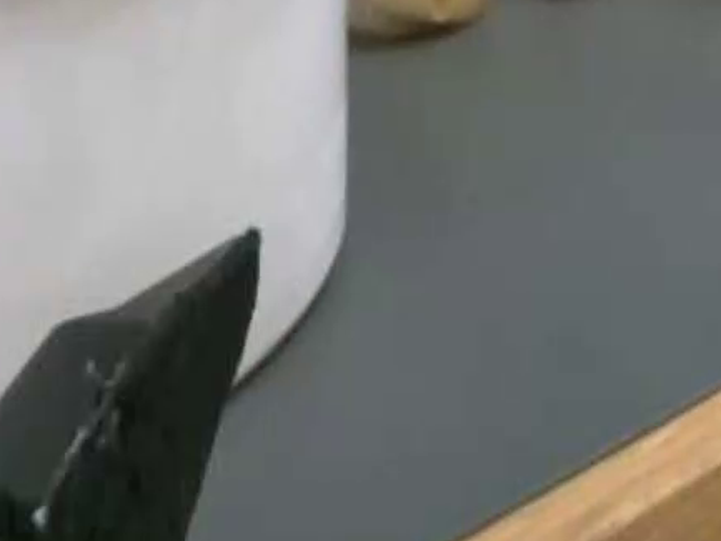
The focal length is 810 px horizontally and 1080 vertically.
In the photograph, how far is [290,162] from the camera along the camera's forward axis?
0.206 metres

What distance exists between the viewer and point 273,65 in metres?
0.190

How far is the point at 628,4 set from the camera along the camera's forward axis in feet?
1.292

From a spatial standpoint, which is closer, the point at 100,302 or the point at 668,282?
the point at 100,302

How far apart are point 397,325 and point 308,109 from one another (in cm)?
4.8

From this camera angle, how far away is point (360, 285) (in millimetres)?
237

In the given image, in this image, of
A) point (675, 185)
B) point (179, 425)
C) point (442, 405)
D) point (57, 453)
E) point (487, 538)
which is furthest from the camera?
point (675, 185)

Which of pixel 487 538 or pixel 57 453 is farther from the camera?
pixel 487 538

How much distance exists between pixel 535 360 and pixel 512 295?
0.025m

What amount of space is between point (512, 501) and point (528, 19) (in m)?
0.268

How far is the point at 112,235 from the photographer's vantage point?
17.0 centimetres

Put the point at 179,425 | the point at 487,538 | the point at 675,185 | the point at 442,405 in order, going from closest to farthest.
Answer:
1. the point at 179,425
2. the point at 487,538
3. the point at 442,405
4. the point at 675,185

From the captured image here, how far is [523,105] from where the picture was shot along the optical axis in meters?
0.318

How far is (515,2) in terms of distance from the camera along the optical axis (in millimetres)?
420

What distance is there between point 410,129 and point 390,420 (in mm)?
142

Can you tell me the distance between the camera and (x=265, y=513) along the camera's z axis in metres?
0.176

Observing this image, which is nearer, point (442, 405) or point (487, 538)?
point (487, 538)

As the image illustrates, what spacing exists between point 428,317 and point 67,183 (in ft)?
0.318

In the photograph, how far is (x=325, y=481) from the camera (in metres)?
0.180

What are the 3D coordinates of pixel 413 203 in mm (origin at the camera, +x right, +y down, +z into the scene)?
(19, -17, 269)

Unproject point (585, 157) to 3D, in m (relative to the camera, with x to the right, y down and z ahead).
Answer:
(0.080, -0.030, 0.276)

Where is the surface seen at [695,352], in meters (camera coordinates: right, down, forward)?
(0.084, 0.015, 0.190)

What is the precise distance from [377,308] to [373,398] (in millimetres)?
33
